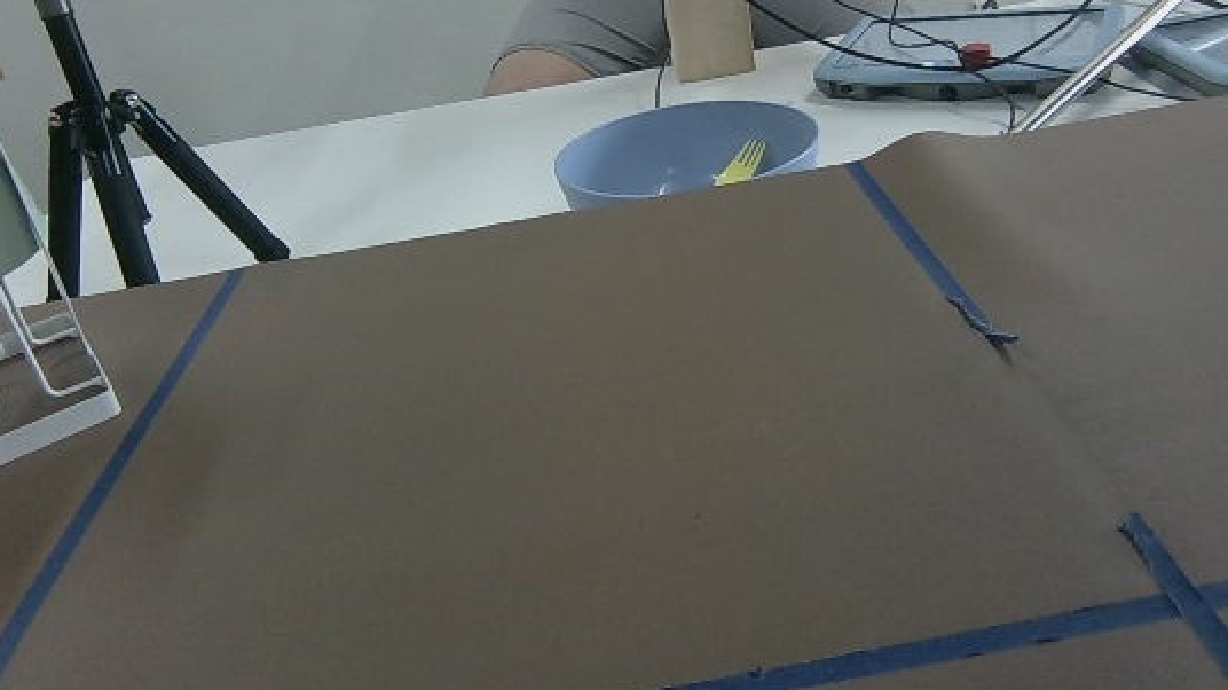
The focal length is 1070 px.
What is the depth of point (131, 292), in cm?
67.0
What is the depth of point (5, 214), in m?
0.529
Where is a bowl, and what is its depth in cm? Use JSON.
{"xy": [672, 147], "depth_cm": 86.2}
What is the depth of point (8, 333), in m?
0.622
